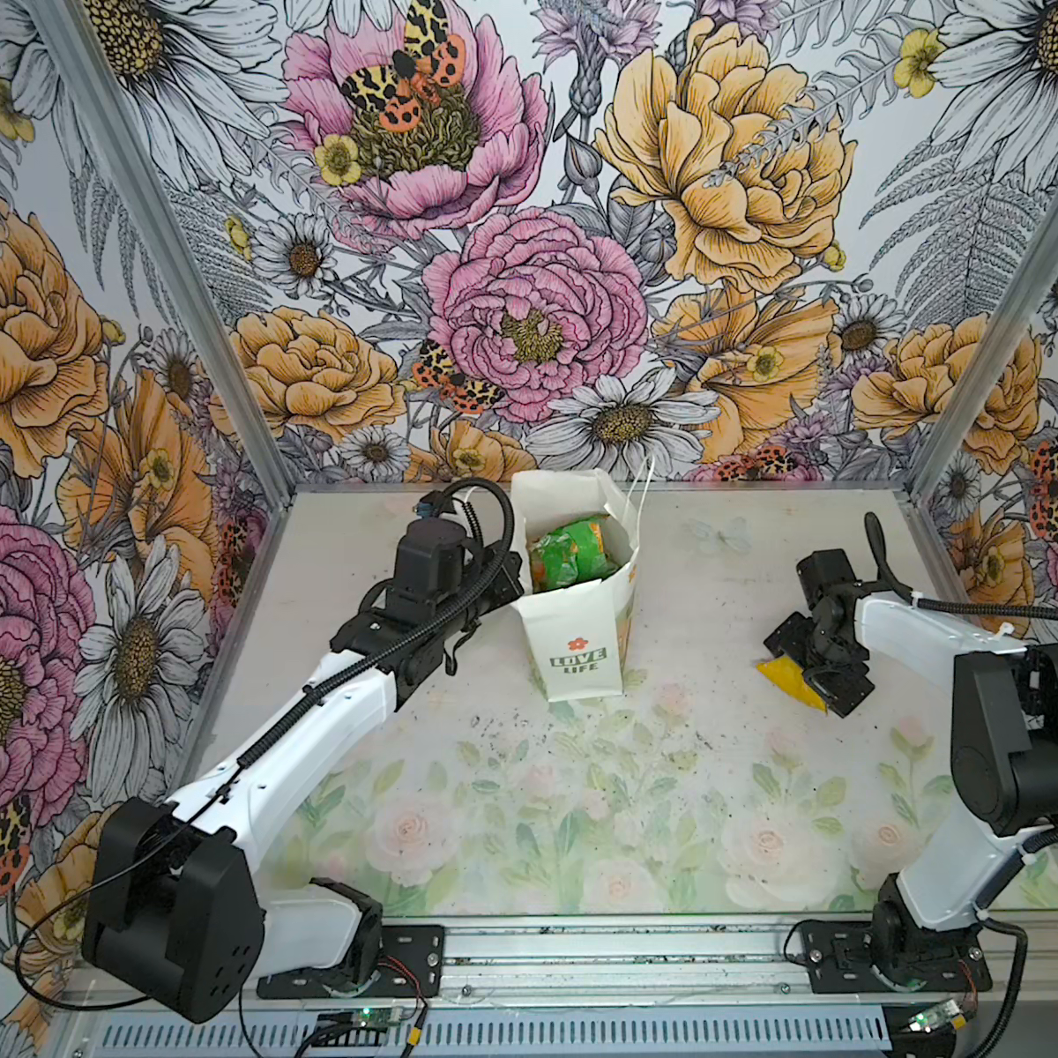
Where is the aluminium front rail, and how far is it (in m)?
(692, 963), 0.769 m
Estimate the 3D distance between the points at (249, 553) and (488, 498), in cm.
71.6
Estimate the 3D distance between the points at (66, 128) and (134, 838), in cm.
78.7
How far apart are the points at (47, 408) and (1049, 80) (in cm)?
119.4
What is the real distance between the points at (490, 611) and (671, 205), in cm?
59.4
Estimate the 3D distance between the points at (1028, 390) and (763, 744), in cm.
65.5
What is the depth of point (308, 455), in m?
1.229
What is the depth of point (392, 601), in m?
0.629
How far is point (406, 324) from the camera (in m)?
1.028
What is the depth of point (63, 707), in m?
0.740
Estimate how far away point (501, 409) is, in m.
1.147
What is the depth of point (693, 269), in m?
0.964
